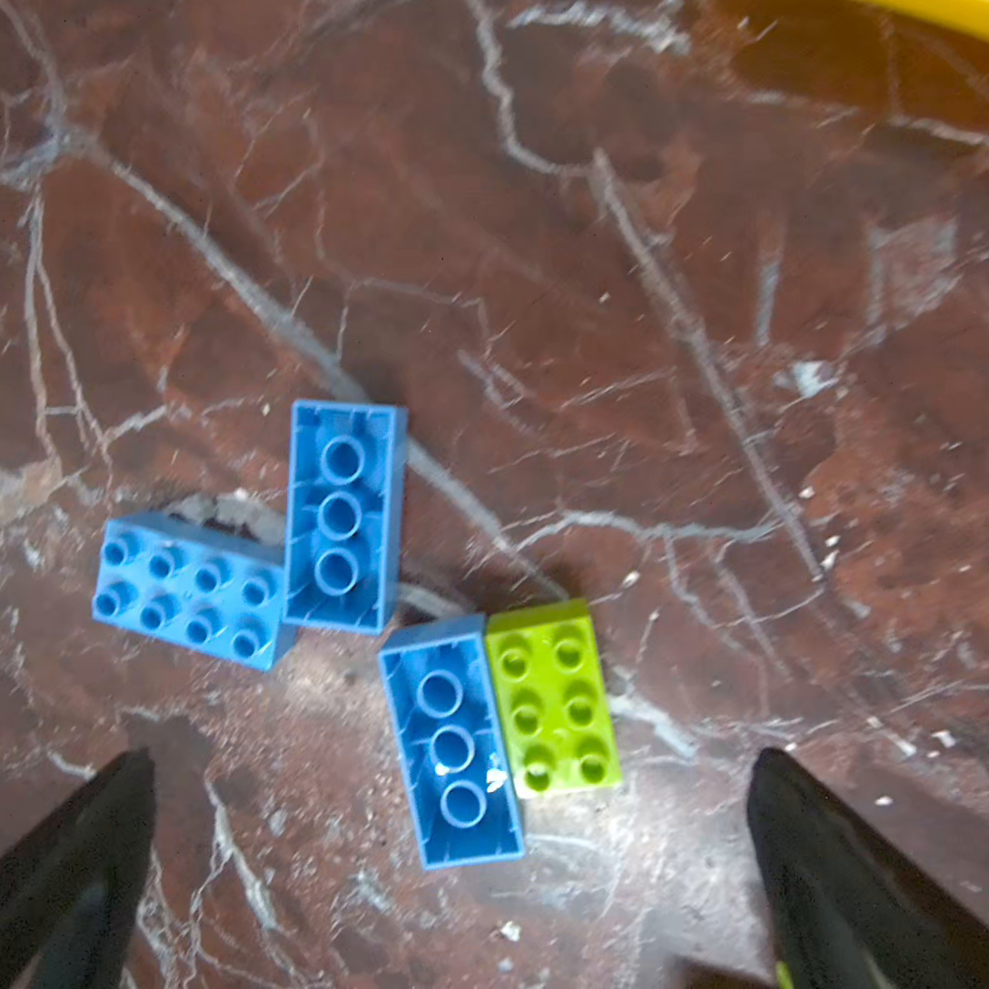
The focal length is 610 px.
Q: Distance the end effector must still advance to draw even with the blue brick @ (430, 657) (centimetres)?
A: 8.0
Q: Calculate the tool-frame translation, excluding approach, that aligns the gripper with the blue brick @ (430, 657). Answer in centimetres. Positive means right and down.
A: -0.4, +5.3
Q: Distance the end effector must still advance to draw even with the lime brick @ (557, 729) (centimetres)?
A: 6.5
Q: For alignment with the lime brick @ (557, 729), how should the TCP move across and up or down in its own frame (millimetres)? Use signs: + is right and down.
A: +34, +65
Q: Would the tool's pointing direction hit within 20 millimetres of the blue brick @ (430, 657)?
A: No.
